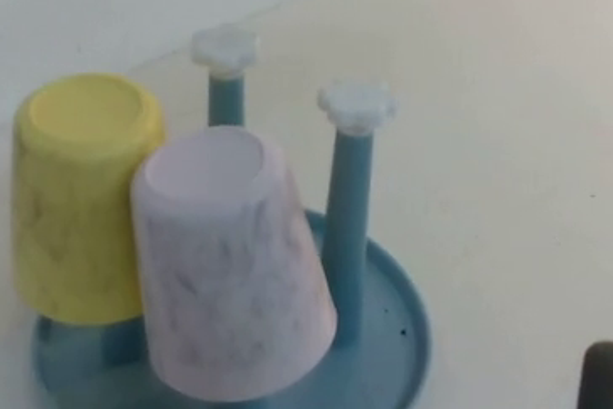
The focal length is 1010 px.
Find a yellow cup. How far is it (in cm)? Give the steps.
Position in the image: (88, 128)
Edges: (81, 324), (91, 75)
Size in the image = √((91 - 81)² + (324 - 75)²) = 249 px
Real size ≈ 10.4 cm
Depth = focal length · real size / size in the image = 1010 · 10.4 / 249 = 42.2 cm
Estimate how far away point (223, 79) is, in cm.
44.5
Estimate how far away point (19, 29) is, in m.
0.614
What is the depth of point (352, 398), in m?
0.456
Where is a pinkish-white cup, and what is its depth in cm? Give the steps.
Position in the image: (238, 307)
Edges: (182, 137), (261, 397)
Size in the image = √((261 - 182)² + (397 - 137)²) = 272 px
Real size ≈ 10.3 cm
Depth = focal length · real size / size in the image = 1010 · 10.3 / 272 = 38.2 cm
